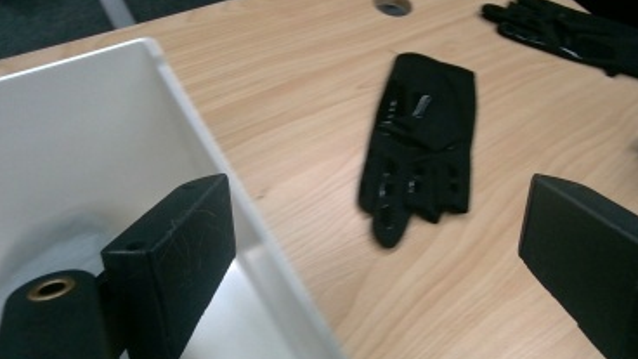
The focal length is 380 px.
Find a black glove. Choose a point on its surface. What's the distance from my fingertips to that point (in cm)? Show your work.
Where the fingertips would meet: pixel (387, 209), depth ≈ 11.2 cm
Black glove: pixel (416, 177), depth ≈ 32.3 cm
Ahead = object depth - fingertip depth = 32.3 - 11.2 = 21.1 cm
Right of the fingertips ≈ 4.4 cm
Down from the fingertips ≈ -2.4 cm
Total distance = √(ahead² + right² + down²) = √(21.1² + 4.4² + (-2.4)²) = 21.7 cm
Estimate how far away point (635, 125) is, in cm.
41.7
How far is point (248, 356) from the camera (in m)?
0.248
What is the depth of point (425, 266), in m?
0.301
